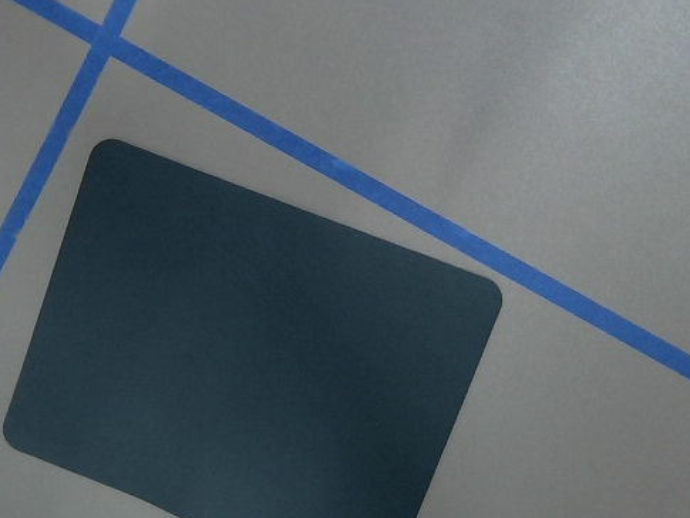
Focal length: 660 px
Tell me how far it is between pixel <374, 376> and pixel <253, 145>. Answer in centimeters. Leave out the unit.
12.5

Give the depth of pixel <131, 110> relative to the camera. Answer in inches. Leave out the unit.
12.2

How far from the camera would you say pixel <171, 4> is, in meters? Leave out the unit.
0.305

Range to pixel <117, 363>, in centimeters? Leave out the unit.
31.9

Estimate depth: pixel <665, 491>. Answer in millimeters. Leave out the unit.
321

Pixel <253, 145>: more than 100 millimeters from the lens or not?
yes

